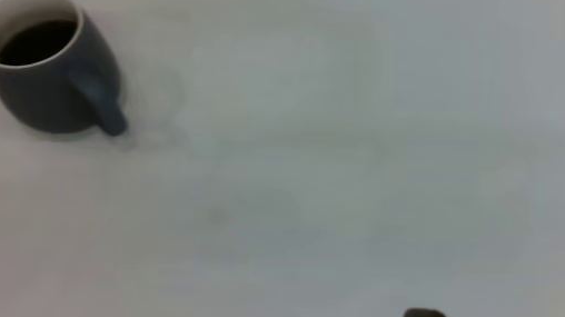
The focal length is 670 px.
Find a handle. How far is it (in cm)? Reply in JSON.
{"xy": [111, 122], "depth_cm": 54.3}
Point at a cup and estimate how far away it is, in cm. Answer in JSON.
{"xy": [50, 65], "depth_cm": 49.5}
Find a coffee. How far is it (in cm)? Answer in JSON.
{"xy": [45, 39], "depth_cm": 54.1}
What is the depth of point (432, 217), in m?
0.529
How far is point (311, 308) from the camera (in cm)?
49.0
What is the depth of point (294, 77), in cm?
59.7
